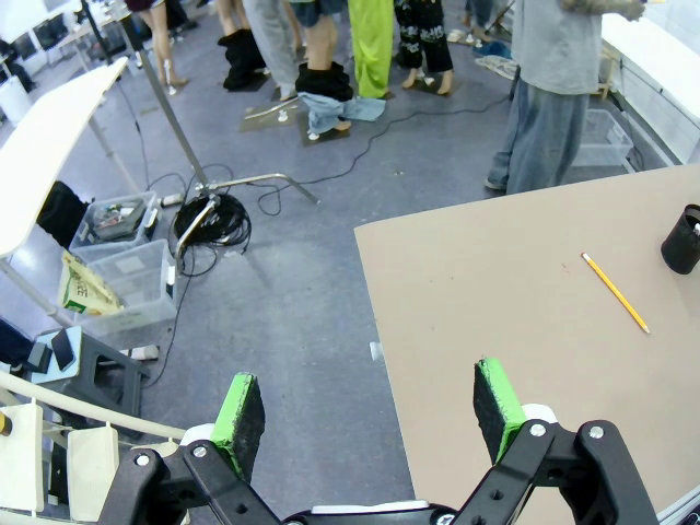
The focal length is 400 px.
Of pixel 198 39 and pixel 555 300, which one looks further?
pixel 198 39

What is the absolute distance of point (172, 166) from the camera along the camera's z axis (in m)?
2.36

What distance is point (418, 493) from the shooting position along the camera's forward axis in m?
0.42

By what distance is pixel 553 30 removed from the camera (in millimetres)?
871

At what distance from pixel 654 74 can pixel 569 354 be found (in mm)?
1111

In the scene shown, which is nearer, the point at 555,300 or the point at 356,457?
the point at 555,300

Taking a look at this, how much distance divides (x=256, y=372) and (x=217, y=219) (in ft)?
2.82

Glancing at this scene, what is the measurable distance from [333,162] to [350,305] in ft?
2.94

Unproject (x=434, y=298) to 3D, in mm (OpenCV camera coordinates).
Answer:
(126, 46, 578)

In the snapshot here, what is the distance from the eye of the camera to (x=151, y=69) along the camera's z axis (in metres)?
1.26

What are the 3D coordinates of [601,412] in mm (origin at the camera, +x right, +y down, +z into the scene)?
(342, 198, 438)

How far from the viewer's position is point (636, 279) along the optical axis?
0.54 m

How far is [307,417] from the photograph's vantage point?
53.58 inches

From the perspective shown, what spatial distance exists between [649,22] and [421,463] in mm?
2080

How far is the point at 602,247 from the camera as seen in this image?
0.59 m

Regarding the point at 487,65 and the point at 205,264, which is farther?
the point at 487,65

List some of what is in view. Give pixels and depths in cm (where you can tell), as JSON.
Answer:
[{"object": "yellow-orange pencil", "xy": [615, 291], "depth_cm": 53.3}, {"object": "small black wire-mesh pen holder", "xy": [684, 240]}]

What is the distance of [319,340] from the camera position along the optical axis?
1531 millimetres
